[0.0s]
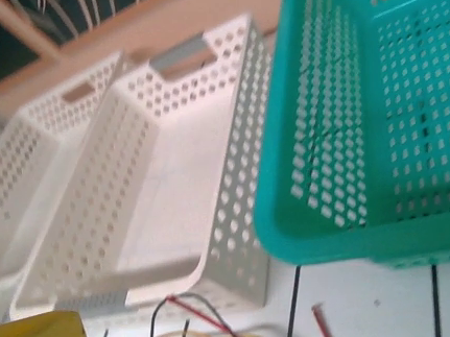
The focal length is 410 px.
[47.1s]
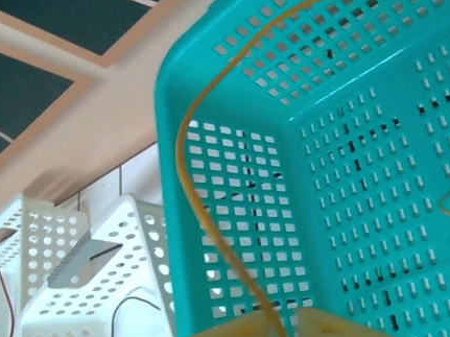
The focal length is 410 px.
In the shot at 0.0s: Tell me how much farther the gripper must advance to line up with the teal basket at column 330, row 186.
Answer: 17.0 centimeters.
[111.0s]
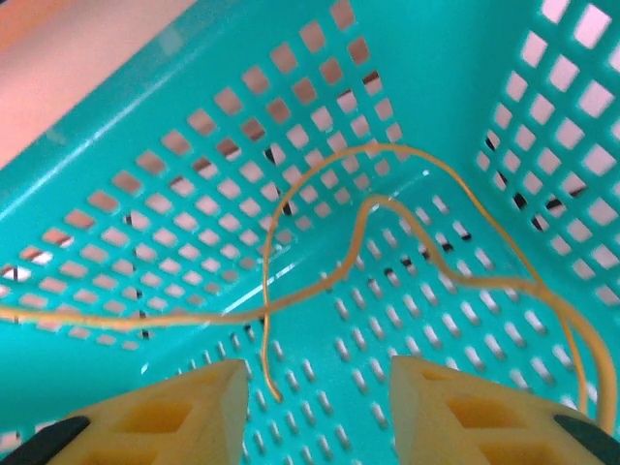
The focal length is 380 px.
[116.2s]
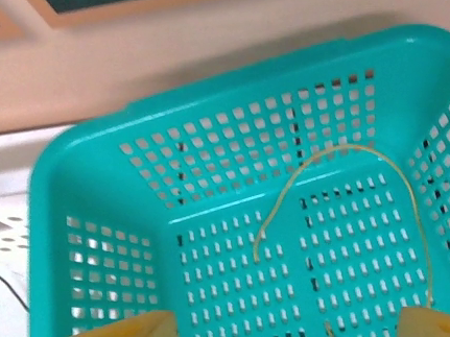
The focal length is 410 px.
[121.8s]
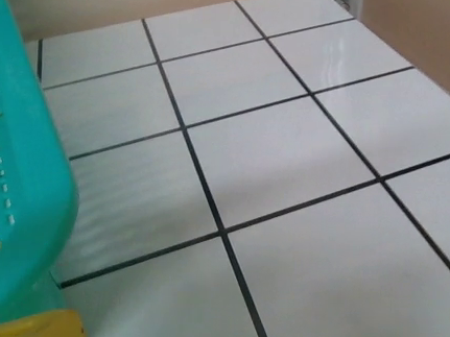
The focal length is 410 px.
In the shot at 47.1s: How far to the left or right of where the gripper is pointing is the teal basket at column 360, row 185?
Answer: 5.5 centimeters to the right.
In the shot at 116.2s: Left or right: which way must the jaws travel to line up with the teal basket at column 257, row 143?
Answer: Left.
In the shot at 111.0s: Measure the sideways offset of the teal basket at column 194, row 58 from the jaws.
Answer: 3.3 centimeters to the left.
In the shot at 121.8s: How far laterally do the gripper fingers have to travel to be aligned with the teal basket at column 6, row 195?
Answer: 16.8 centimeters to the left.
